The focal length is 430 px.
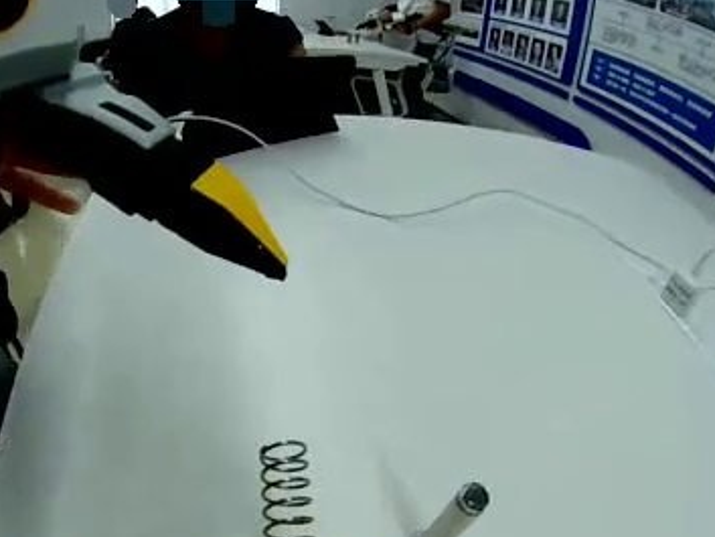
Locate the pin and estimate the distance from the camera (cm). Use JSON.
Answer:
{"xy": [448, 529], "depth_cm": 13.3}

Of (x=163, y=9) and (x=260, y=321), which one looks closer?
(x=260, y=321)

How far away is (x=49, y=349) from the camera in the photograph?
0.218 meters

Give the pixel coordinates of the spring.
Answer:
(286, 521)

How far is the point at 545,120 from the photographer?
110.56 inches

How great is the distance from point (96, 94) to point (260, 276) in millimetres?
184

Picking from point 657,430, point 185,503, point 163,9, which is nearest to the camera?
point 185,503

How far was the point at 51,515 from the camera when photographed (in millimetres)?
135

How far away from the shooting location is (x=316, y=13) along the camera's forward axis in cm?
385.6

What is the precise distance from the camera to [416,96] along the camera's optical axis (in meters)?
2.467

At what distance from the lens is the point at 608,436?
0.226m

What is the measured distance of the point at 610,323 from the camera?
0.326 m

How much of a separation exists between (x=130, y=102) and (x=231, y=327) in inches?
6.00

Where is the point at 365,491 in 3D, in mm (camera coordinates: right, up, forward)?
(6, -102, 179)

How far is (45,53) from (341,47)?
2141 millimetres

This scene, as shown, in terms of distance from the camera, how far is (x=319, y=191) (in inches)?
17.17

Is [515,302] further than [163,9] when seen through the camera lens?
No

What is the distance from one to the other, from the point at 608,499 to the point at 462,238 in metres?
0.263

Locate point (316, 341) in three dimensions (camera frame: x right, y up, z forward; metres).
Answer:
(-0.025, -0.044, 0.257)
